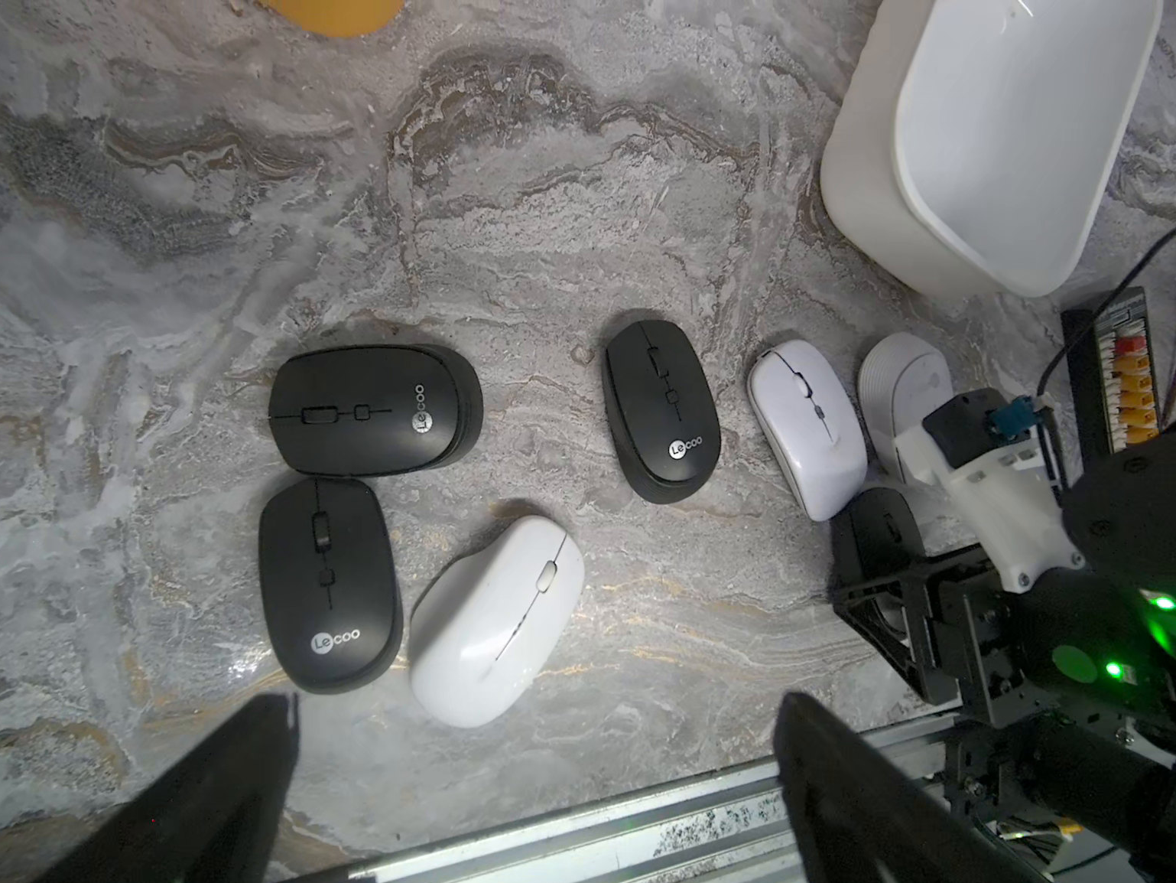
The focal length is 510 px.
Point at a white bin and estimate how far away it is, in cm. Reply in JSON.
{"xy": [869, 182], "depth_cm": 28.9}
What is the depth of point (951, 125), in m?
0.358
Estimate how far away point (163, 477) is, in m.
0.235
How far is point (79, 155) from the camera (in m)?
0.220
